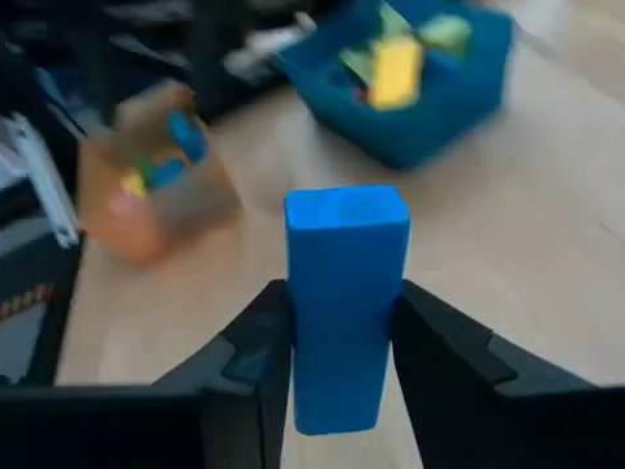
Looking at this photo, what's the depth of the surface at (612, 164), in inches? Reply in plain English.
Relative to the camera, the surface at (612, 164) sits at a depth of 11.3in.
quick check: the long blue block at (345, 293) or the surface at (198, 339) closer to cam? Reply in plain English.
Of the long blue block at (345, 293) and the surface at (198, 339), nearest the camera position is the long blue block at (345, 293).
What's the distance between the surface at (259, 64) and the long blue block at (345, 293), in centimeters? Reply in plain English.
The real-world distance between the surface at (259, 64) and the long blue block at (345, 293) is approximately 46.7cm.
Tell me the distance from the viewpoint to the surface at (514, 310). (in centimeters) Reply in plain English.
The z-distance from the camera to the surface at (514, 310) is 24.6cm.
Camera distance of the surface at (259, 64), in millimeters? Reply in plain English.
The surface at (259, 64) sits 502mm from the camera.
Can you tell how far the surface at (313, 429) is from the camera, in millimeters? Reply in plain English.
The distance from the camera to the surface at (313, 429) is 125mm.
